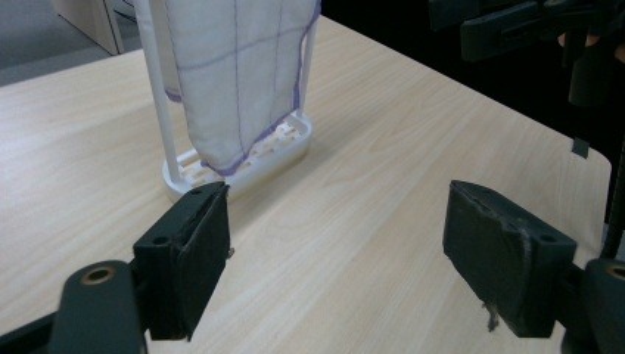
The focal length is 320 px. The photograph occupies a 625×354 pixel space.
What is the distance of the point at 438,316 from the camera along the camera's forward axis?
10.15 inches

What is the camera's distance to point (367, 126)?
0.416 m

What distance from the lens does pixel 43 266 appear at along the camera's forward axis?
0.759 ft

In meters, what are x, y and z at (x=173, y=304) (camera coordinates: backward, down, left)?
(-0.067, 0.027, 0.029)

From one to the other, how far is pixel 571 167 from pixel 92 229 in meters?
0.561

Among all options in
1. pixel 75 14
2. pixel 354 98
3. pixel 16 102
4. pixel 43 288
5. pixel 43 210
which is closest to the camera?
pixel 43 288

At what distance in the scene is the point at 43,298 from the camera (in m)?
0.217

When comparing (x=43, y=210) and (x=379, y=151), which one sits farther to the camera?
(x=379, y=151)

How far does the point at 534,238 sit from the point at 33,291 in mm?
292

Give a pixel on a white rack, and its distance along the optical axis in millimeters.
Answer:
[261,168], 306 millimeters

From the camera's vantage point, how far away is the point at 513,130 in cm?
46.9

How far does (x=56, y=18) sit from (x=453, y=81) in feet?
6.636

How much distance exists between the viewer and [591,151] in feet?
1.531

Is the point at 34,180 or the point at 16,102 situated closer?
the point at 34,180

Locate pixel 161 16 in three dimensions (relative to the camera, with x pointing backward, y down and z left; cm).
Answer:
(-17.6, -8.9, 8.4)

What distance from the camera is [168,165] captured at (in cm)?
25.5

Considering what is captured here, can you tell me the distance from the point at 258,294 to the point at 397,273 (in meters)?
0.119

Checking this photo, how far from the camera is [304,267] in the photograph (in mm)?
266
